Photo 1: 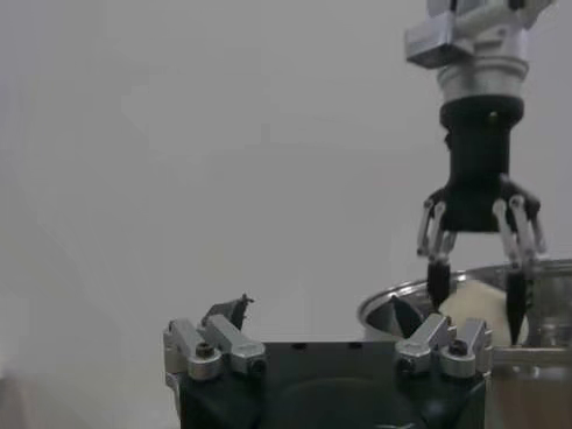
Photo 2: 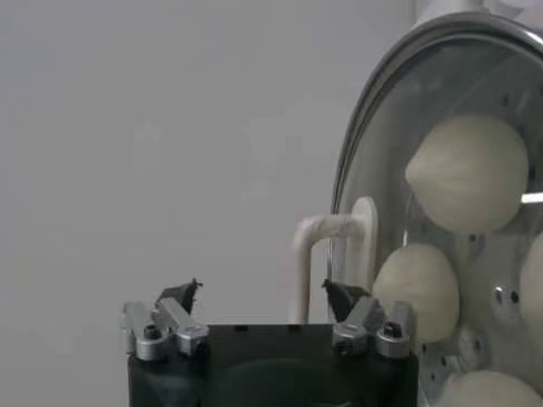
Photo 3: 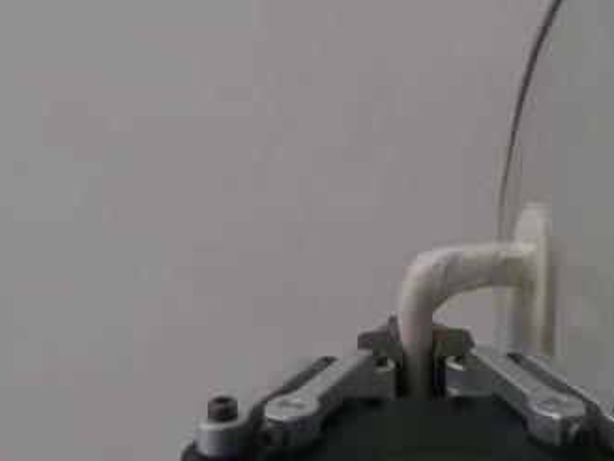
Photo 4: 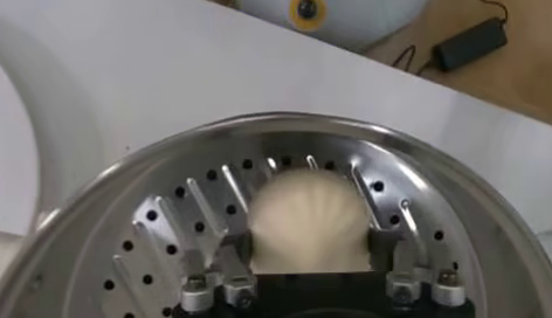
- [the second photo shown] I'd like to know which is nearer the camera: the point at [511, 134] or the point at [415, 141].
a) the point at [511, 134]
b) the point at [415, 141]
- a
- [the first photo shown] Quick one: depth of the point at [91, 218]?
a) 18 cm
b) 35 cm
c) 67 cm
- c
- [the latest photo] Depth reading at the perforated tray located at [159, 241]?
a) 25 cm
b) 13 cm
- a
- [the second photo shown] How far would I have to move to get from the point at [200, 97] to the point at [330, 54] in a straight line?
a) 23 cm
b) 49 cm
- a
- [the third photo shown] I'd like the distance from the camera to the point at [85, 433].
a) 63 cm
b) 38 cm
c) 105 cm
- a
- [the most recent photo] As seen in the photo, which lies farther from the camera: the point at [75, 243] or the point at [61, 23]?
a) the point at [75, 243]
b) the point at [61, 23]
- b
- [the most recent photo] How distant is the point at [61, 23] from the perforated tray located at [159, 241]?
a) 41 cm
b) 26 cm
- b
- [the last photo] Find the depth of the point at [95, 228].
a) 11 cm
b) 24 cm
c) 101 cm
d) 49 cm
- b
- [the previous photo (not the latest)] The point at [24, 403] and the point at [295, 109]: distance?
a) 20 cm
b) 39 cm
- b
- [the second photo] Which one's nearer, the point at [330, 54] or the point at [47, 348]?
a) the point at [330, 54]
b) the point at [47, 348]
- b
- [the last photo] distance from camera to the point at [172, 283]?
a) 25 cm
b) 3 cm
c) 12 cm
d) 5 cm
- a
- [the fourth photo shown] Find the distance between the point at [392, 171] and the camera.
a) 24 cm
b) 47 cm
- a
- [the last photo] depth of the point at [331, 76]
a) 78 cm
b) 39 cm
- b
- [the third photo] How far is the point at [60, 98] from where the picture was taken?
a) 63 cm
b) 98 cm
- a
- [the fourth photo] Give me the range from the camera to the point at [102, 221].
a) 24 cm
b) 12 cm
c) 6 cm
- a
